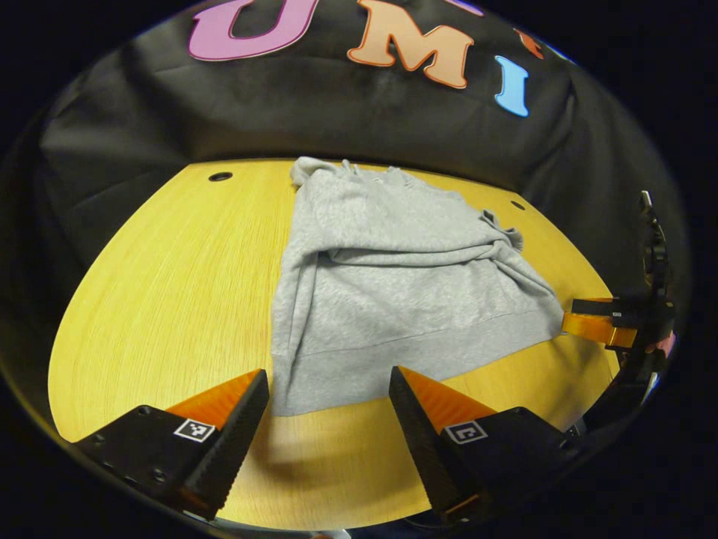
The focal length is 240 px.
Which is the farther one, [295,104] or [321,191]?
[295,104]

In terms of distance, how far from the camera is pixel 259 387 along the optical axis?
11.6cm

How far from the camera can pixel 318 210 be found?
10.35 inches

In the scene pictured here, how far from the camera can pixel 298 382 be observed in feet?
0.508

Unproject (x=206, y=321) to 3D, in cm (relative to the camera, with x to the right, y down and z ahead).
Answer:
(-13.8, 5.4, 18.0)

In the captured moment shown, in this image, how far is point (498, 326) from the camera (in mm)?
222

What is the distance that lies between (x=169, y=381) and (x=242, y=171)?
0.469m

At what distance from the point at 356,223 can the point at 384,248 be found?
45 millimetres

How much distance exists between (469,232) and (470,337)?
0.176 metres

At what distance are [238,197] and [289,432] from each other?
0.381 metres

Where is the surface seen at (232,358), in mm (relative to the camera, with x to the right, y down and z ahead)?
(-100, 82, 161)

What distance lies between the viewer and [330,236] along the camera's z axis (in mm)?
231

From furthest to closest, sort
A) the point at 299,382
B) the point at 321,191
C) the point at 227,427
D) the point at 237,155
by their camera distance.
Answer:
the point at 237,155 > the point at 321,191 > the point at 299,382 > the point at 227,427

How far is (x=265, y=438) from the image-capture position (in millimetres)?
116

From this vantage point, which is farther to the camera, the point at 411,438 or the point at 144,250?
the point at 144,250

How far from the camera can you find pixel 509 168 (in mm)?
576

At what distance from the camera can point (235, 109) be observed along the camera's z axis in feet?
1.189

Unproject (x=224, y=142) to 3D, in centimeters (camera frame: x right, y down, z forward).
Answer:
(-30.8, -34.8, 42.7)

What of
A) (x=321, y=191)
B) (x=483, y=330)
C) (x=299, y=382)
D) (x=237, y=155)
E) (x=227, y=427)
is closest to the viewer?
(x=227, y=427)

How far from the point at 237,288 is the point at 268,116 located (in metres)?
0.453

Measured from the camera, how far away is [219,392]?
0.094 m

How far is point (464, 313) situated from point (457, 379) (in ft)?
0.264

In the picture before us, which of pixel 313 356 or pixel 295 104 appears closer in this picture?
pixel 313 356
